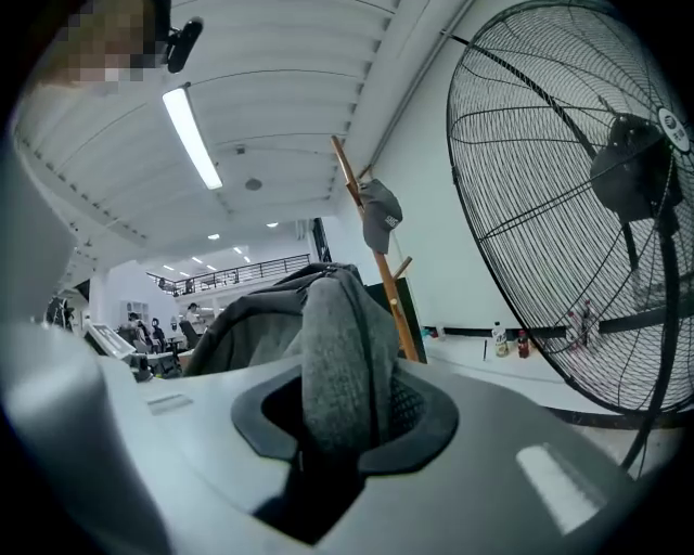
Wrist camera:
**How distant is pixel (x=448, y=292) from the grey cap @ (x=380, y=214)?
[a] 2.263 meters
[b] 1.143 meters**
[b]

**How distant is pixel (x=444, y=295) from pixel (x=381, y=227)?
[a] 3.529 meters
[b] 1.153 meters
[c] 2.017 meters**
[b]

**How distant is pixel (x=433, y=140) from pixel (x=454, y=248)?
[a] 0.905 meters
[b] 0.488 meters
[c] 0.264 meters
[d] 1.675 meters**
[a]

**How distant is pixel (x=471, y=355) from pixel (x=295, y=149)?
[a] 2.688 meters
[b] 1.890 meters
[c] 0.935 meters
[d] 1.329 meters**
[a]

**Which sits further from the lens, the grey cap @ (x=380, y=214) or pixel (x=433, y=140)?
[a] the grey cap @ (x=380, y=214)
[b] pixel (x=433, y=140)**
[b]

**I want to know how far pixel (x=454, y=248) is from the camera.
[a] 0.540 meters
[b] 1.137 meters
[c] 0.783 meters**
[b]

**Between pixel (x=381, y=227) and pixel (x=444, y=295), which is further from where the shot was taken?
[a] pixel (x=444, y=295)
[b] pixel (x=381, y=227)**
[a]

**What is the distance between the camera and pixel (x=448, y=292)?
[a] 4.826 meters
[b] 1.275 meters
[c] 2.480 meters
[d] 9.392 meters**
[b]

